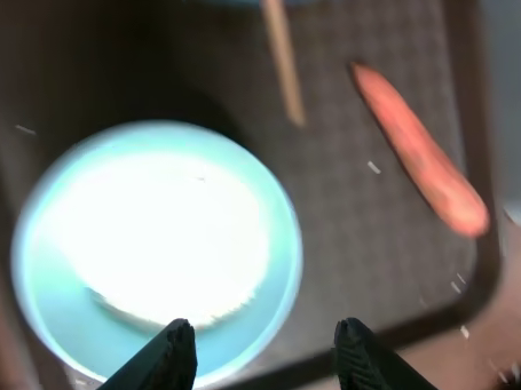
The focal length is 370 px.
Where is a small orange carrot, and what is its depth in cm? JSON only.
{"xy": [450, 195], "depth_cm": 22.3}
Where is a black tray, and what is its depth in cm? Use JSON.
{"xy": [84, 66], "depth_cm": 18.8}
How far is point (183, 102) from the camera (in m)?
0.20
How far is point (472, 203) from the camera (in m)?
0.23
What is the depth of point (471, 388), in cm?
27.8
